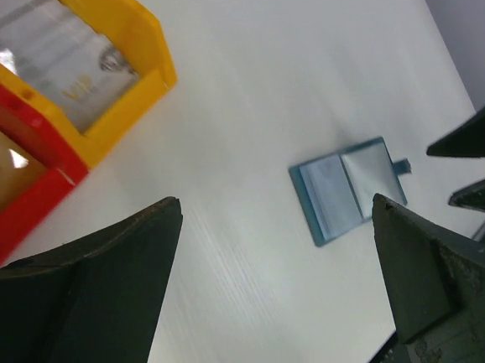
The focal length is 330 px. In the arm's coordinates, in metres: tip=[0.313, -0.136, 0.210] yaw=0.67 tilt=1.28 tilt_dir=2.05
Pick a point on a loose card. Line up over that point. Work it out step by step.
Loose card: at (67, 70)
Where the gripper would land: (167, 244)
Gap right in the image ≈ -0.107 m
Gap up in the image ≈ 0.135 m
Image right, in the arm's axes = (cos(yaw), sin(yaw)) = (cos(0.67), sin(0.67)) = (0.784, 0.621)
Image up, in the arm's axes = (-sin(yaw), cos(yaw)) = (-0.621, 0.784)
Move = gap right · image right + gap up · image up = -0.107 · (0.784, 0.621) + 0.135 · (-0.621, 0.784) = (-0.168, 0.039) m
Goal = tip + move = (0.313, -0.136) + (-0.168, 0.039) = (0.145, -0.097) m
Length of the move = √((-0.168)² + 0.039²) = 0.172 m
Lined up before moving (within 0.02 m)? 0.172 ≥ 0.02, so no
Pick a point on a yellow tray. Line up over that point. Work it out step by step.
Yellow tray: at (126, 19)
Where the gripper would land: (167, 244)
Gap right in the image ≈ -0.072 m
Gap up in the image ≈ 0.175 m
Image right, in the arm's axes = (cos(yaw), sin(yaw)) = (cos(0.67), sin(0.67)) = (0.784, 0.621)
Image up, in the arm's axes = (-sin(yaw), cos(yaw)) = (-0.621, 0.784)
Move = gap right · image right + gap up · image up = -0.072 · (0.784, 0.621) + 0.175 · (-0.621, 0.784) = (-0.165, 0.092) m
Goal = tip + move = (0.313, -0.136) + (-0.165, 0.092) = (0.148, -0.044) m
Length of the move = √((-0.165)² + 0.092²) = 0.189 m
Lined up before moving (within 0.02 m)? 0.189 ≥ 0.02, so no
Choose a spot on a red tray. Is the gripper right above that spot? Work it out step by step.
Red tray: at (33, 204)
Where the gripper would land: (167, 244)
Gap right in the image ≈ -0.105 m
Gap up in the image ≈ 0.017 m
Image right, in the arm's axes = (cos(yaw), sin(yaw)) = (cos(0.67), sin(0.67)) = (0.784, 0.621)
Image up, in the arm's axes = (-sin(yaw), cos(yaw)) = (-0.621, 0.784)
Move = gap right · image right + gap up · image up = -0.105 · (0.784, 0.621) + 0.017 · (-0.621, 0.784) = (-0.093, -0.052) m
Goal = tip + move = (0.313, -0.136) + (-0.093, -0.052) = (0.220, -0.188) m
Length of the move = √((-0.093)² + (-0.052)²) = 0.107 m
Lined up (within 0.02 m)? 0.107 ≥ 0.02, so no
